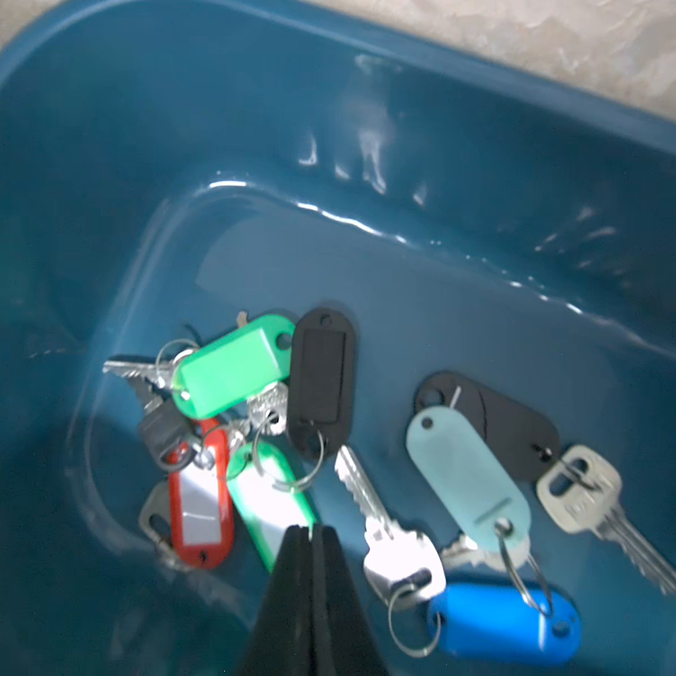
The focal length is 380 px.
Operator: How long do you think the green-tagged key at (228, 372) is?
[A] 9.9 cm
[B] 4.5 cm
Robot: B
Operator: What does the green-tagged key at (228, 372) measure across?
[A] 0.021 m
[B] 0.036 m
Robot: A
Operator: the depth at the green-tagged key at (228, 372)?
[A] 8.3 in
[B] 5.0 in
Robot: B
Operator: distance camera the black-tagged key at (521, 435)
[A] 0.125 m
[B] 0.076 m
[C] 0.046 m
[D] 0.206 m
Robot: A
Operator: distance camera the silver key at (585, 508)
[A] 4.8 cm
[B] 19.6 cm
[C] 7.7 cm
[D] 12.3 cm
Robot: D
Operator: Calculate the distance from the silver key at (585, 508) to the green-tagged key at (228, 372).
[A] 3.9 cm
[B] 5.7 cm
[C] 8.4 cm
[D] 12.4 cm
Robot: D
